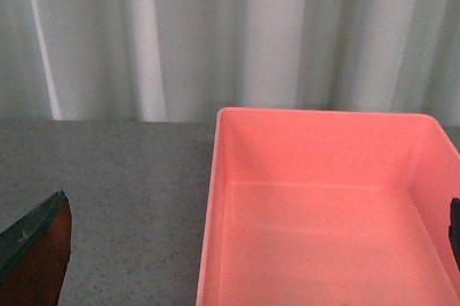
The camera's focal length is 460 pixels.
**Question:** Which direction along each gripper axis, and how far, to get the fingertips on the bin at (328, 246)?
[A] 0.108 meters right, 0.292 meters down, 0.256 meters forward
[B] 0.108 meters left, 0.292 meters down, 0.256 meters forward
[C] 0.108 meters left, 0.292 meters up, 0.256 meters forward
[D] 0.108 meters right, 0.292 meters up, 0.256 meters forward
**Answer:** [A] 0.108 meters right, 0.292 meters down, 0.256 meters forward

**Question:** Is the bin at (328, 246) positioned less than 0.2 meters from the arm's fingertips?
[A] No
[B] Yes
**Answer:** [A] No

